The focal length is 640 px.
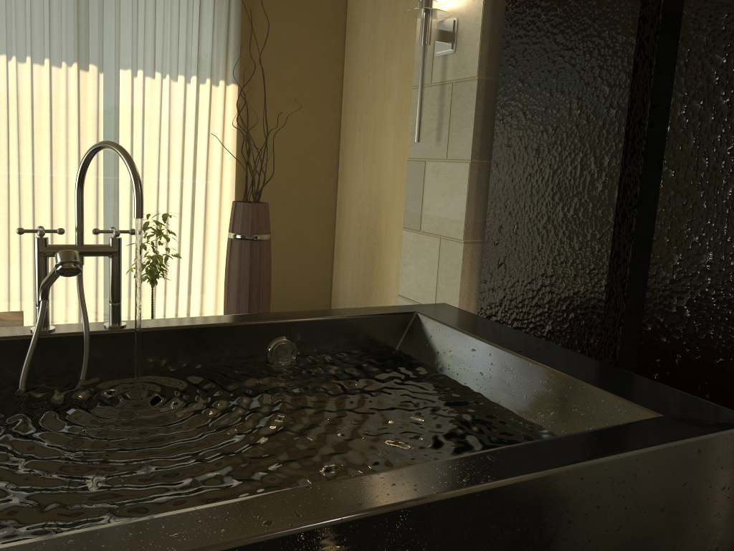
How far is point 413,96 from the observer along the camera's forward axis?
2775 millimetres

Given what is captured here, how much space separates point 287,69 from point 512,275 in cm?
232

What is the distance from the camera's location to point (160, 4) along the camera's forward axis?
3505mm

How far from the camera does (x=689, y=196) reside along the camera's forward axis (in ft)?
5.40

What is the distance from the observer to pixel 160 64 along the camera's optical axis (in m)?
3.56

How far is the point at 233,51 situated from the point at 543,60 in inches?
86.8

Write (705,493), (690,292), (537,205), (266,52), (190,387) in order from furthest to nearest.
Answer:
(266,52)
(537,205)
(690,292)
(190,387)
(705,493)

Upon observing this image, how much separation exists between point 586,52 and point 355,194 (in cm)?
220

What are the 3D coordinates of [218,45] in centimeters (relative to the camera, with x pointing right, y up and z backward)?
(-86, 127, -367)

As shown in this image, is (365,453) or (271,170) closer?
(365,453)

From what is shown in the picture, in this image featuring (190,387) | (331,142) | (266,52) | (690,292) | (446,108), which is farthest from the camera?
(331,142)

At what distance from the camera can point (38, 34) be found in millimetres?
3250

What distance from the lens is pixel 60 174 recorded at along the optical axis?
3.40 m

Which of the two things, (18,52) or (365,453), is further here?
(18,52)

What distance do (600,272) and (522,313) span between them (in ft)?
1.23

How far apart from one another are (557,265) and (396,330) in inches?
22.6

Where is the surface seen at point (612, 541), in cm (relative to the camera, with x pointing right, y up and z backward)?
(41, -46, -106)

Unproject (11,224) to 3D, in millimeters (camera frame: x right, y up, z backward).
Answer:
(-1862, 214, -3333)

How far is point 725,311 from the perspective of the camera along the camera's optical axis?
5.14 ft

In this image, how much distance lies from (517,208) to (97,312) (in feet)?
8.27

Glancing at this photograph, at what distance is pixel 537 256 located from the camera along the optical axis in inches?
84.4

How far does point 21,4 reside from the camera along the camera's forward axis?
10.5 feet

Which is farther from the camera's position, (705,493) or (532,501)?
(705,493)
